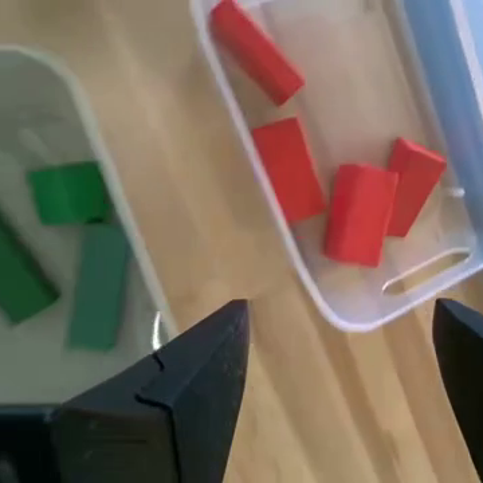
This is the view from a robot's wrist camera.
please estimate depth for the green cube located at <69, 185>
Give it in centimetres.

22.5 cm from the camera.

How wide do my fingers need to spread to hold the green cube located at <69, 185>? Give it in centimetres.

Looks like 3.8 cm.

